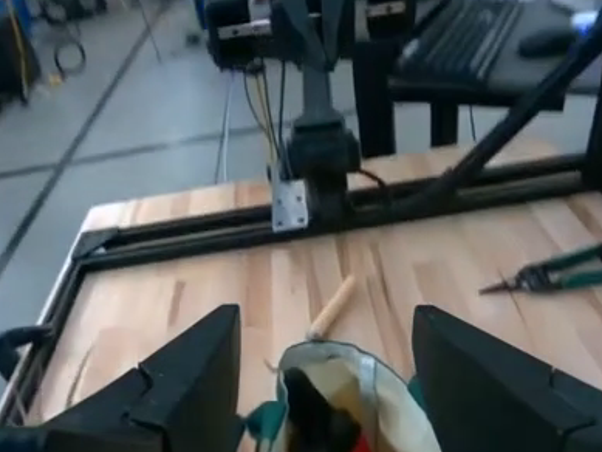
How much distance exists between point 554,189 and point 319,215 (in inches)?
12.50

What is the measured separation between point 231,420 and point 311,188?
0.581m

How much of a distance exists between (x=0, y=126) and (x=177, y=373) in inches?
158.47

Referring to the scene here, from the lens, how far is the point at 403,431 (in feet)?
1.068

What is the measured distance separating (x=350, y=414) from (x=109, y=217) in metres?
0.578

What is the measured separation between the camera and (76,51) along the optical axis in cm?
453.3

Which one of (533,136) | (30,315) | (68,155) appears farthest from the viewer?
(68,155)

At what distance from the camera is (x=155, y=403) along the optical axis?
6.3cm

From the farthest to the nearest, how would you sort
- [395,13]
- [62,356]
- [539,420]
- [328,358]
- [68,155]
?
[68,155]
[62,356]
[395,13]
[328,358]
[539,420]

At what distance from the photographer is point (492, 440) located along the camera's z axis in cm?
7.4

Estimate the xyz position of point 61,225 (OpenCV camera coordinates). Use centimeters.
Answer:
(-114.5, -0.4, 233.9)

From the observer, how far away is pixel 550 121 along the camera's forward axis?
33.22 inches

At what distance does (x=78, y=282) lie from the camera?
2.231 feet

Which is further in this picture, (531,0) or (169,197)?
(531,0)

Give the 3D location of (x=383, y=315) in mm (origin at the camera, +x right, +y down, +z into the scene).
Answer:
(92, 100, 566)

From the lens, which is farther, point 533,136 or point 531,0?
point 531,0

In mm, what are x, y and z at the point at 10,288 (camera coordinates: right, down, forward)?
(-1209, 260, 2018)

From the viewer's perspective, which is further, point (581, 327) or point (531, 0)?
point (531, 0)

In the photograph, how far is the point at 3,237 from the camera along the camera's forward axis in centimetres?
233.2

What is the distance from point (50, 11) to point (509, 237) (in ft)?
17.120

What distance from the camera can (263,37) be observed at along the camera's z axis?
45.9cm

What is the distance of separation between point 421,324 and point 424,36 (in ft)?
3.172

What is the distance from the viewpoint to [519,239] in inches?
24.85
